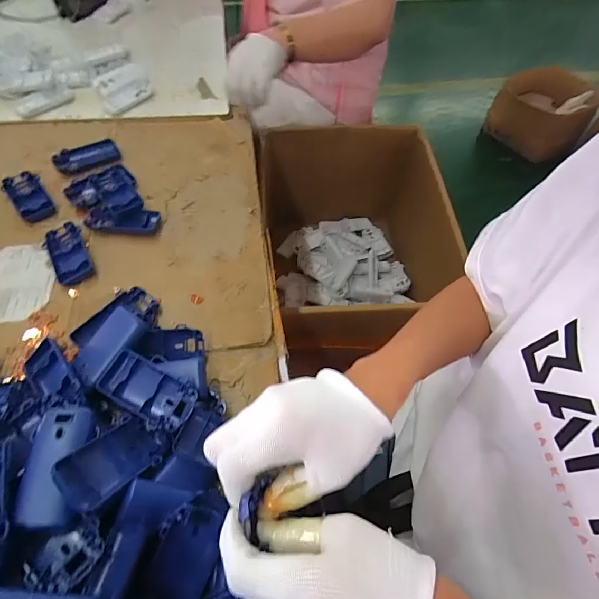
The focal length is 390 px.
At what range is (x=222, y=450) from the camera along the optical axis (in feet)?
0.84

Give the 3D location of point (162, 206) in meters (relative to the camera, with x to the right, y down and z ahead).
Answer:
(-0.196, -0.133, 0.566)

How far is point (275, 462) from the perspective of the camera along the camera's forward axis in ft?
0.81

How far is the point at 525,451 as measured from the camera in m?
0.28

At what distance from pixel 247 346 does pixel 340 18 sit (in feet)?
1.85

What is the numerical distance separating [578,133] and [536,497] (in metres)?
1.51

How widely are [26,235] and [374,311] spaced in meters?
0.50

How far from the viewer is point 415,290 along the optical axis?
0.95m

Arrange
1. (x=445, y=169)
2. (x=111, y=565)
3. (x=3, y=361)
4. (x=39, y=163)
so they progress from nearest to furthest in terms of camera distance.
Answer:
(x=111, y=565) < (x=3, y=361) < (x=39, y=163) < (x=445, y=169)

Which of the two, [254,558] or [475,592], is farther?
[475,592]

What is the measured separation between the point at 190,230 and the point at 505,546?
0.49 metres

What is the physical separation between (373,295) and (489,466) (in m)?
0.57

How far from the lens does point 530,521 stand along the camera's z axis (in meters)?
0.28

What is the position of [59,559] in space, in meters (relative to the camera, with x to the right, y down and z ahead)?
(-0.181, 0.196, 0.297)

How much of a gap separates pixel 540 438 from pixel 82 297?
48.6 centimetres

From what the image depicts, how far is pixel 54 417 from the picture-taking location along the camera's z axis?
334 millimetres

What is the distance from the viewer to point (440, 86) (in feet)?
6.00

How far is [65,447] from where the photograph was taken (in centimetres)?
31.9

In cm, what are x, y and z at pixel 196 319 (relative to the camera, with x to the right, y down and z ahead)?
(-12.3, 2.4, 47.0)

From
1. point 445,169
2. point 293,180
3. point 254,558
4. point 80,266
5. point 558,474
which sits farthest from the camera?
point 445,169

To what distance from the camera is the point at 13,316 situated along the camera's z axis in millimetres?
458

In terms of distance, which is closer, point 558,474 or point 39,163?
point 558,474

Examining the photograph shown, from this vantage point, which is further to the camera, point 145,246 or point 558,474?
point 145,246
